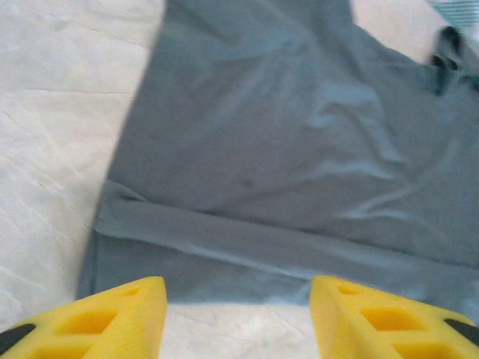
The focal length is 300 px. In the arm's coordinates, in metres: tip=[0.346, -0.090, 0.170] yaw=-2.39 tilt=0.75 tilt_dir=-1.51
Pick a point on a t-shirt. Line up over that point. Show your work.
T-shirt: pixel (299, 149)
Where the gripper would land: (135, 244)
Gap right in the picture ≈ 0.163 m
Gap up in the picture ≈ 0.087 m
Picture right, in the arm's axes = (cos(yaw), sin(yaw)) = (cos(-2.39), sin(-2.39)) = (-0.731, -0.683)
Picture up, in the arm's axes = (-sin(yaw), cos(yaw)) = (0.683, -0.731)
Move = gap right × picture right + gap up × picture up = 0.163 × (-0.731, -0.683) + 0.087 × (0.683, -0.731) = (-0.060, -0.175) m
Goal = tip + move = (0.346, -0.090) + (-0.060, -0.175) = (0.286, -0.265) m
Distance to move = √((-0.060)² + (-0.175)²) = 0.185 m
Lined up to begin with (within 0.02 m)? 0.185 ≥ 0.02, so no
